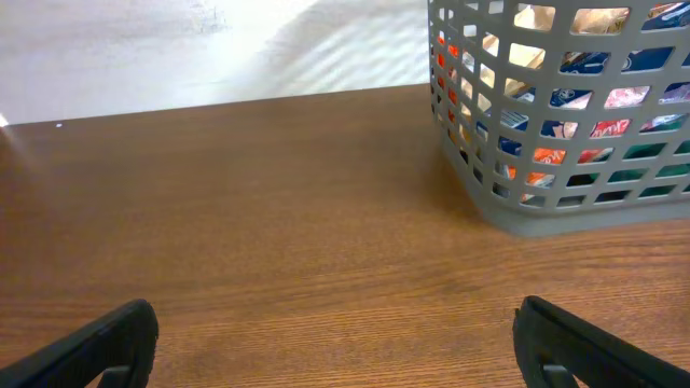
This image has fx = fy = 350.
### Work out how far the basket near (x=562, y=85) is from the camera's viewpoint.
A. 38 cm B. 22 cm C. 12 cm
B

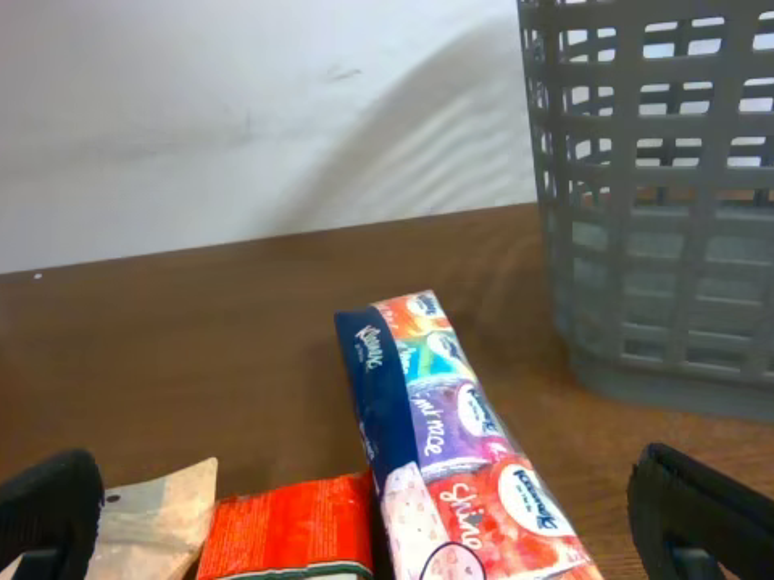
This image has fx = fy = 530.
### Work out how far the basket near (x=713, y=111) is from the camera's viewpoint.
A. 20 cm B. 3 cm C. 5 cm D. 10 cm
A

